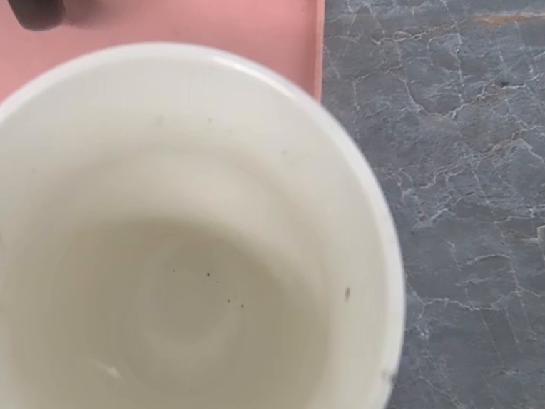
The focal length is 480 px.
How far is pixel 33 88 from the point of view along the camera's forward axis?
82 millimetres

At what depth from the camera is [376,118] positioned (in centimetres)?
22.0

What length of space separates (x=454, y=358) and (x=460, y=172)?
0.073 metres

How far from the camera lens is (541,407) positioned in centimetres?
19.4

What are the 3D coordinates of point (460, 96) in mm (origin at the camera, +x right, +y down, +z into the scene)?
(80, -42, 231)

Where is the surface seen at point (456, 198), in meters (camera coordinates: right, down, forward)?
(0.075, -0.001, 0.215)

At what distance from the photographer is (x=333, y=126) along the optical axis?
3.53 inches

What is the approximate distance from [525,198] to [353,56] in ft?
0.301

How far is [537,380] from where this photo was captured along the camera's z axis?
0.647ft

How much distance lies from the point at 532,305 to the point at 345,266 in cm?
14.4

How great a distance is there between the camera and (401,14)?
0.238m

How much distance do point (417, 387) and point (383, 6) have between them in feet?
0.512

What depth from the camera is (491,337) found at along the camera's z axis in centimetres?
19.9

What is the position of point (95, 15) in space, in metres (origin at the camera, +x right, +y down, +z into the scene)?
(-0.075, -0.074, 0.206)

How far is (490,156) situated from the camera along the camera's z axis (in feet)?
0.735

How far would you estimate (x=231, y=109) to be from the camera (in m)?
0.098

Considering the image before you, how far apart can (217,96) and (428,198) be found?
139mm
